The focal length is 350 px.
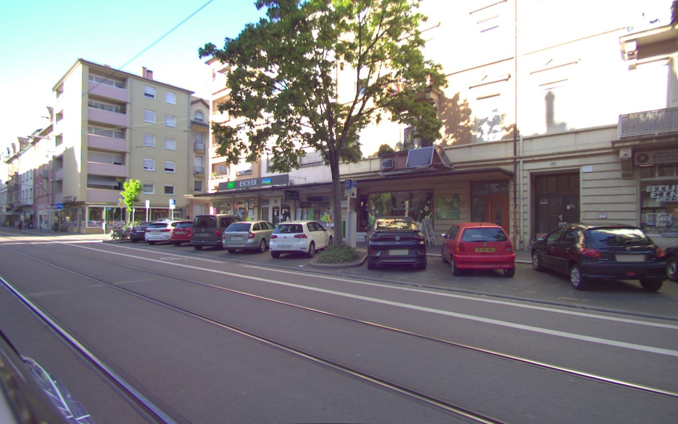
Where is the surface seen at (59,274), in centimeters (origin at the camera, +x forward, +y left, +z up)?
(985, 766, -172)

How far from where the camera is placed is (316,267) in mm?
11593

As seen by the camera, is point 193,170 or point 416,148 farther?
point 193,170

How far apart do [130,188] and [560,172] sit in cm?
3816

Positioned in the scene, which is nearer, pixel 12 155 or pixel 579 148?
pixel 579 148

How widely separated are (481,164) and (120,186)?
39.9m

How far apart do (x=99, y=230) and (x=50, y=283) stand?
35.6 metres

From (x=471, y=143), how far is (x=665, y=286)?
34.1 ft

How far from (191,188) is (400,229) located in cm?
4030

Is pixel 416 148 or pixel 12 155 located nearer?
pixel 416 148

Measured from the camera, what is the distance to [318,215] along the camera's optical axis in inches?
945

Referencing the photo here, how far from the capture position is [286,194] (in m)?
23.3

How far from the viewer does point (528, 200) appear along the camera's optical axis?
1517cm

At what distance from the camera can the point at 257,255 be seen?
15433 millimetres

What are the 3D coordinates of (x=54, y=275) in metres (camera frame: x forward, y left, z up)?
(9.66, 7.65, -1.72)

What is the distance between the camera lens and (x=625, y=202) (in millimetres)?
13049

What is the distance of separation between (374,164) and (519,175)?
7764 millimetres

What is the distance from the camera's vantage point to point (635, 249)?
7171 mm

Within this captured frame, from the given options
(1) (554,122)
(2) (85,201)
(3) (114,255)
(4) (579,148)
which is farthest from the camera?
(2) (85,201)

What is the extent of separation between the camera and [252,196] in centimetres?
2765

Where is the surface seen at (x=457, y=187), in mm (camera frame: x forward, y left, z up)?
(17236, -6038, 1096)

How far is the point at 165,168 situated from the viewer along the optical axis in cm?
4325

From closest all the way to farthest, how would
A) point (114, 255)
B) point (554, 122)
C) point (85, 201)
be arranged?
point (554, 122)
point (114, 255)
point (85, 201)
